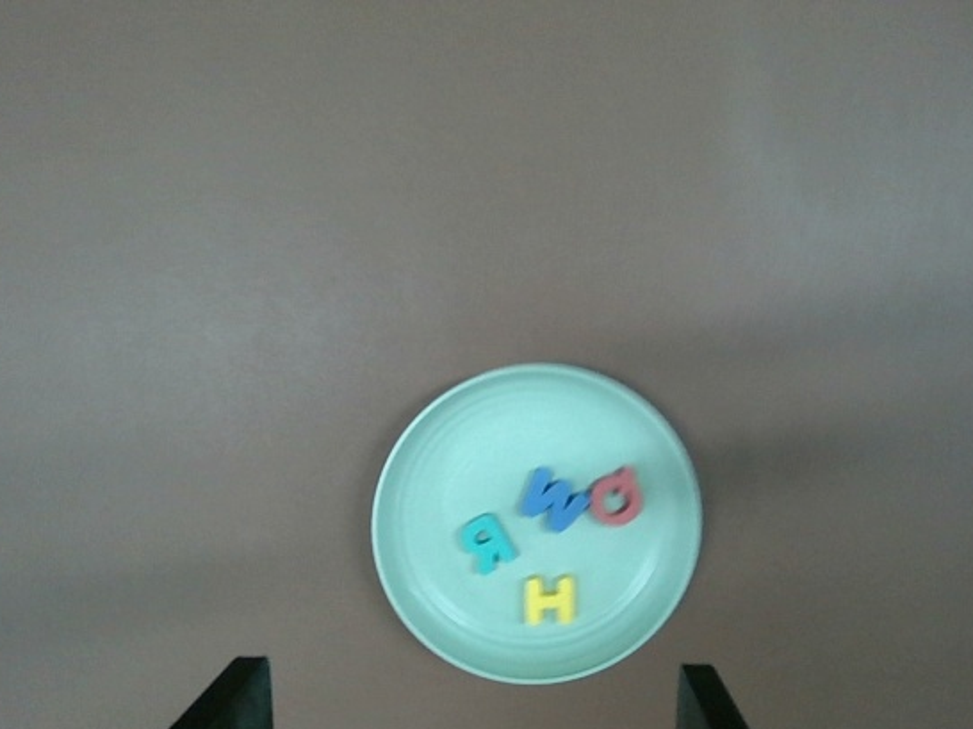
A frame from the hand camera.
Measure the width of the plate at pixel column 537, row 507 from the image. 20.1 centimetres
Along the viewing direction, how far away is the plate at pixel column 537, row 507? 43.6 centimetres
